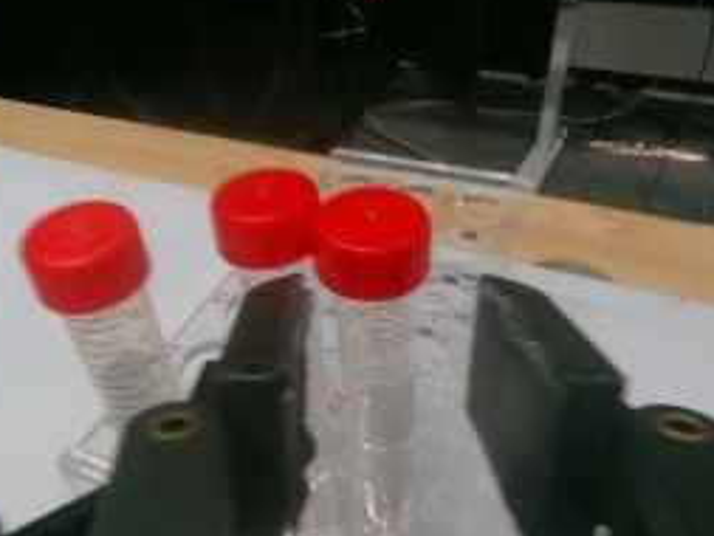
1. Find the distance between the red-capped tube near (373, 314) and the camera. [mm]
approximately 111 mm
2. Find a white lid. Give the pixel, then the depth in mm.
The camera can't see the white lid from here.
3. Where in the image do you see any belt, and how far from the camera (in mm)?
I don't see any belt in this image.
